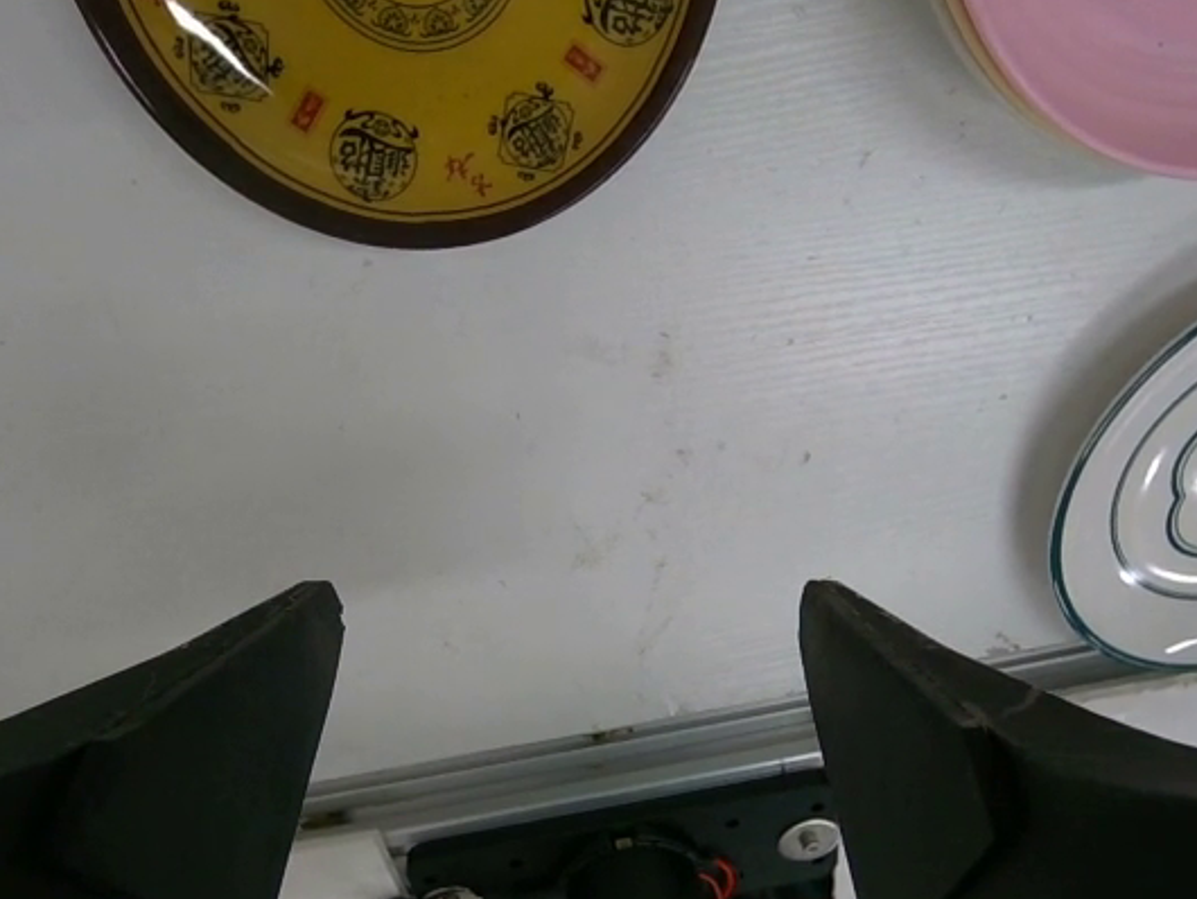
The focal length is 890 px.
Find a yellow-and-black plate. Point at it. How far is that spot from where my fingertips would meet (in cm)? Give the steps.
Where the fingertips would meet: at (563, 599), depth ≈ 14.9 cm
Yellow-and-black plate: at (412, 82), depth ≈ 22.5 cm
Forward = object depth - fingertip depth = 22.5 - 14.9 = 7.6 cm
Right of the fingertips ≈ -4.2 cm
Down from the fingertips ≈ -12.4 cm
Straight-line distance = sqrt(forward^2 + right^2 + down^2) = sqrt(7.6^2 + (-4.2)^2 + (-12.4)^2) = 15.1 cm
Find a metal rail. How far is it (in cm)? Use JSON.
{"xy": [613, 751], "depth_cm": 37.9}
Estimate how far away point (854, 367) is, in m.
0.292
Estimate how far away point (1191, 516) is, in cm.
34.3
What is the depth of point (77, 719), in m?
0.087
